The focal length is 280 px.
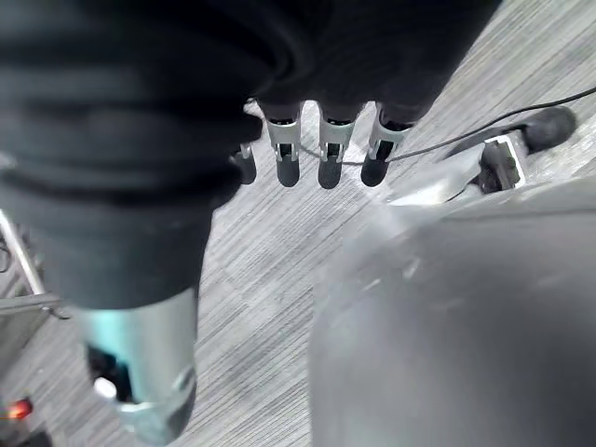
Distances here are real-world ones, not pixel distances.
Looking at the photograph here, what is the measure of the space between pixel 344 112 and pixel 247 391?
2.566ft

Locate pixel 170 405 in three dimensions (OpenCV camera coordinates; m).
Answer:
(-0.031, 0.044, 0.073)

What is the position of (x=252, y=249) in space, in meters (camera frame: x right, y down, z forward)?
(-0.095, 0.038, 0.711)

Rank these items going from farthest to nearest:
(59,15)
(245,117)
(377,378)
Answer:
1. (377,378)
2. (245,117)
3. (59,15)

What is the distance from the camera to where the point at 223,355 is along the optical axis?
0.751 meters

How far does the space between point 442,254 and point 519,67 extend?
605 millimetres

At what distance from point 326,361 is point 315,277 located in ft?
1.660

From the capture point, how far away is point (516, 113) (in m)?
0.522

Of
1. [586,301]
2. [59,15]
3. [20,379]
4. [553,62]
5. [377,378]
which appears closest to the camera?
[59,15]

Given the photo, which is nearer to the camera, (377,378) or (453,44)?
(453,44)

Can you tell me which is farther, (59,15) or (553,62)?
(553,62)

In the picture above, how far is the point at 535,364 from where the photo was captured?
8.0cm

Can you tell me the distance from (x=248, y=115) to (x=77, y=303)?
2.14 inches

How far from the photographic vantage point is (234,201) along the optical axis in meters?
0.730

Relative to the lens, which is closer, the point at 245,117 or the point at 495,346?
the point at 245,117

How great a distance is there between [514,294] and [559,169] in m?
0.597

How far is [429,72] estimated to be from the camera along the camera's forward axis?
0.245 feet

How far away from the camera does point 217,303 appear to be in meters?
0.756

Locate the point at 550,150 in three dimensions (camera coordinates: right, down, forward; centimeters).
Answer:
(47.7, -15.3, 51.1)

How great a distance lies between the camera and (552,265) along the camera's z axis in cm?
9.8

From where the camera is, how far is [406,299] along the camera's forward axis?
0.133m

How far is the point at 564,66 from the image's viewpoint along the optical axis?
491 millimetres

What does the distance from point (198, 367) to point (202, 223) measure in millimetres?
846
